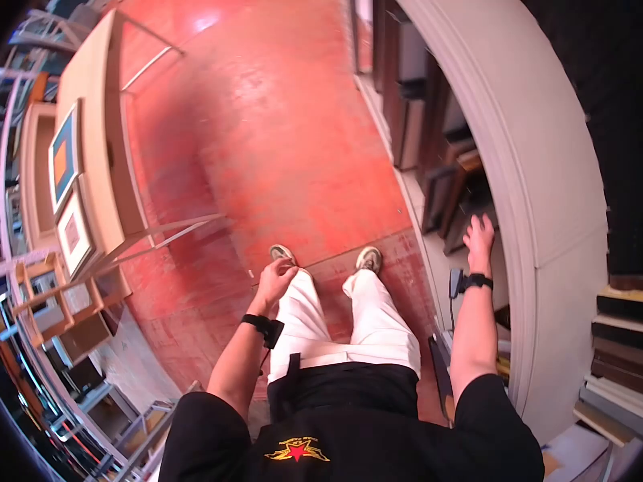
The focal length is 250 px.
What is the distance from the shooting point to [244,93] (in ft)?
3.926

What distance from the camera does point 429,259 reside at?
41.39 inches

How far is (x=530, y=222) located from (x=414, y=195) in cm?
84.2

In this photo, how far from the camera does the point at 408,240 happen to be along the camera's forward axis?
1.236m

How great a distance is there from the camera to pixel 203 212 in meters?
1.373

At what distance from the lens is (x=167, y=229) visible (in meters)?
1.436

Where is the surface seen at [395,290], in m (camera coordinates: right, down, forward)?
(0.407, 0.279, 1.322)

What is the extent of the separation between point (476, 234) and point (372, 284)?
494 mm

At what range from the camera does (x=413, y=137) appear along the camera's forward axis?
687 millimetres

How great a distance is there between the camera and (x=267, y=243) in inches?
52.81

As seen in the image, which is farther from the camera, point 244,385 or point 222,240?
point 222,240

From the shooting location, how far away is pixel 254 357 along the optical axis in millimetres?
419

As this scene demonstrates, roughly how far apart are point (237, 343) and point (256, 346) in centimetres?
4.2

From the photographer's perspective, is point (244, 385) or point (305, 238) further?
point (305, 238)

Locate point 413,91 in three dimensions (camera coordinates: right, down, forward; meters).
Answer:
(0.223, -0.369, 0.500)

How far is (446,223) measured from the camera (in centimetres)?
83.2

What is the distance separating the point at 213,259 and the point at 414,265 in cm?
117.2

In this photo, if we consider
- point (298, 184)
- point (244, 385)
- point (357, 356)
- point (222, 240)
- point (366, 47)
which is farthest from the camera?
point (222, 240)

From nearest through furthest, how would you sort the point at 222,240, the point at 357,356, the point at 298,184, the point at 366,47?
the point at 357,356
the point at 366,47
the point at 298,184
the point at 222,240

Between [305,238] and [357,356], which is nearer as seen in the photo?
[357,356]

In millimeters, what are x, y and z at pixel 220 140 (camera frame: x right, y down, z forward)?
(-599, -581, 1289)

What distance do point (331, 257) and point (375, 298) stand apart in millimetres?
531

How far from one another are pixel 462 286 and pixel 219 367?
52.2 cm
